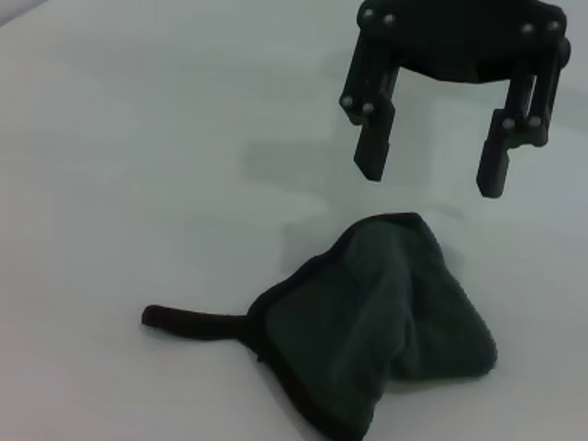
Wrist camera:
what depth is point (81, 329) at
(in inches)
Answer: 16.7 inches
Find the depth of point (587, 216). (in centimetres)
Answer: 51.8 centimetres
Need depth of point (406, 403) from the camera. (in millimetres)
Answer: 390 millimetres
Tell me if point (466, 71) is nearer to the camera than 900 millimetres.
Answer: Yep
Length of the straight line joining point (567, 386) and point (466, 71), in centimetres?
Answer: 14.3 centimetres
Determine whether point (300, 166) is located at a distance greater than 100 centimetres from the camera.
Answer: Nope
